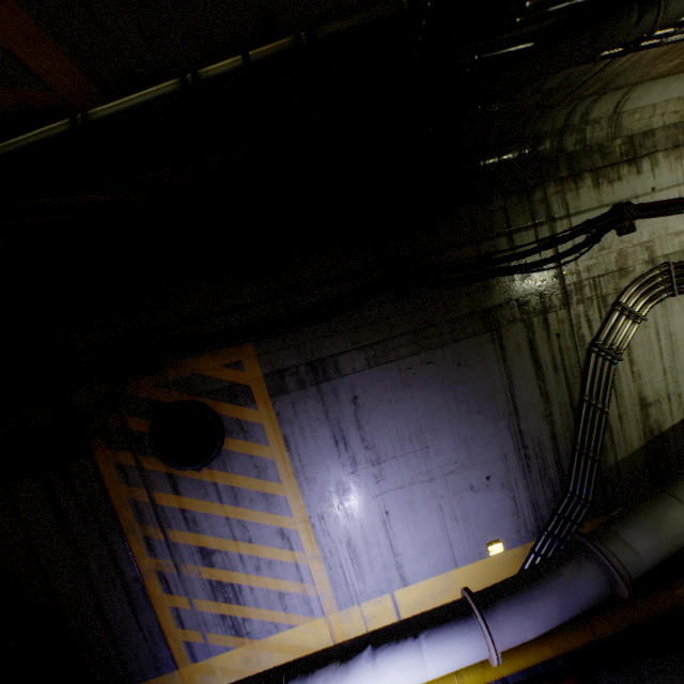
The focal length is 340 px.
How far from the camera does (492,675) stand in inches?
137

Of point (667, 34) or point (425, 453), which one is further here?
point (425, 453)

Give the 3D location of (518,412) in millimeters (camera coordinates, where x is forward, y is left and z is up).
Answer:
(4434, -2293, -908)

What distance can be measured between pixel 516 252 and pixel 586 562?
345cm

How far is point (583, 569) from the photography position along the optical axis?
346cm

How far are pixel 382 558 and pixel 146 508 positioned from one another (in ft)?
9.72

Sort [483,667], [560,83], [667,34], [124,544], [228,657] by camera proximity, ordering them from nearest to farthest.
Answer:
[667,34] < [560,83] < [483,667] < [124,544] < [228,657]

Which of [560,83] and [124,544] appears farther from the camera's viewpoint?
[124,544]

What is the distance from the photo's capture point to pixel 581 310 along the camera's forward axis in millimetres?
4398

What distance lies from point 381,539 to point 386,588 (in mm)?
690

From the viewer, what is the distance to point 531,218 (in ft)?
13.8

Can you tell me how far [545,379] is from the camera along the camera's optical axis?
4.43 metres

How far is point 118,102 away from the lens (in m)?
1.72

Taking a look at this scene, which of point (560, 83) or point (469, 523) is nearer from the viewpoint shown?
point (560, 83)

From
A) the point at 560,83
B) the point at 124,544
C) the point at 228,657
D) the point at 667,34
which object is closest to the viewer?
the point at 667,34

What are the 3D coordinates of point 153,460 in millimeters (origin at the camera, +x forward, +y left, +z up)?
(3988, 2200, -1377)

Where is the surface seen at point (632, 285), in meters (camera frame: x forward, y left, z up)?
(4.38, -3.72, 0.72)

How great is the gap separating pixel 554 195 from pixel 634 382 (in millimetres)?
2707

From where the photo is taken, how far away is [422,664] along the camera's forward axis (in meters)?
3.25

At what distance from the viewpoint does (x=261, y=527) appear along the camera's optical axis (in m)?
4.20

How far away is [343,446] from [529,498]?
2637 millimetres

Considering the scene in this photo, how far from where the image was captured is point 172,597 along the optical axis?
4.16 meters

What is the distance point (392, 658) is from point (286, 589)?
62.0 inches
